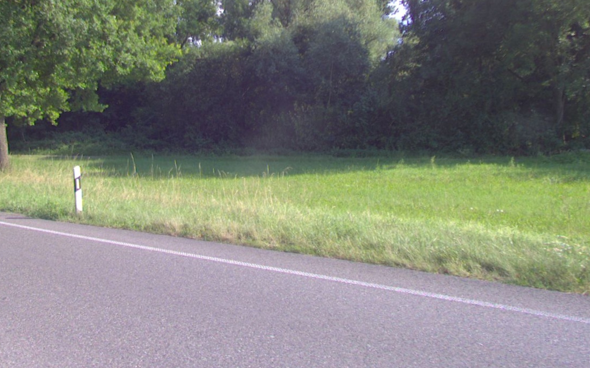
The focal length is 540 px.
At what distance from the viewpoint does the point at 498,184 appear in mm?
19701

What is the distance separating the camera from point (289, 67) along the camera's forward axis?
35.2 meters

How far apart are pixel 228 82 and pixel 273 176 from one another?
15.7m

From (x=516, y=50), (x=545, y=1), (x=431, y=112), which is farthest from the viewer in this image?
(x=431, y=112)

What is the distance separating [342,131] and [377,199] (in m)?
18.0

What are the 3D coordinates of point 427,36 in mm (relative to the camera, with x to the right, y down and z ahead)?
(7627, -8488, 32820)

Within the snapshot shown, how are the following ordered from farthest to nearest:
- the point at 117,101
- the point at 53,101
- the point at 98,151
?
1. the point at 117,101
2. the point at 98,151
3. the point at 53,101

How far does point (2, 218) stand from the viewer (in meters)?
9.65

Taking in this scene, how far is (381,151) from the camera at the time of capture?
31842 millimetres

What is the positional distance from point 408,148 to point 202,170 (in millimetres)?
12230

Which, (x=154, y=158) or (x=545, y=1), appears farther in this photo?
(x=154, y=158)

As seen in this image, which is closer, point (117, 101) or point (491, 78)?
point (491, 78)

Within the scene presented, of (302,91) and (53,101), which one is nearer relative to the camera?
(53,101)

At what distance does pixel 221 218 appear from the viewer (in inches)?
356

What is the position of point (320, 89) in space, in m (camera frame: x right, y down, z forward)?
(1.58, -6.06, 35.68)

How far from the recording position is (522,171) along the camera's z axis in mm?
23162

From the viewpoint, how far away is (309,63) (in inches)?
1437

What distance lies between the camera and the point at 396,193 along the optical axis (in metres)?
17.7

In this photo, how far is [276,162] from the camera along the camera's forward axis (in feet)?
97.9

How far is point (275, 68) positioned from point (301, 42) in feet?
22.0

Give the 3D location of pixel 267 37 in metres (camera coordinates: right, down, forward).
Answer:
(-1.71, -8.91, 33.42)

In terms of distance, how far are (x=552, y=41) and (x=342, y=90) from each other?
11.1 metres

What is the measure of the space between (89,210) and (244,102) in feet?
92.4
